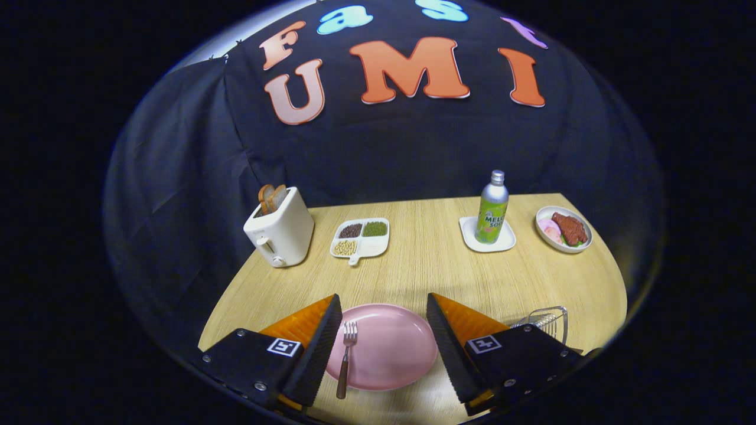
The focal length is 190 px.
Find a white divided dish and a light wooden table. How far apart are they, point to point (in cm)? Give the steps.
White divided dish: pixel (360, 237), depth ≈ 52.3 cm
Light wooden table: pixel (425, 271), depth ≈ 39.7 cm
Difference in the image plane ≈ 16.9 cm
Depth difference = 52.3 - 39.7 = 12.6 cm
Distance = √(difference in the image plane² + depth difference²) = √(16.9² + 12.6²) = 21.1 cm
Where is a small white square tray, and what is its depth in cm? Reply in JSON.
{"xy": [505, 238], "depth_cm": 41.1}
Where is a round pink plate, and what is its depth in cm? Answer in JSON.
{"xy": [393, 348], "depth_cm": 25.5}
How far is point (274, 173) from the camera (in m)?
0.794
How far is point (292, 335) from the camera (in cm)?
8.0
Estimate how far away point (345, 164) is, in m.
0.705
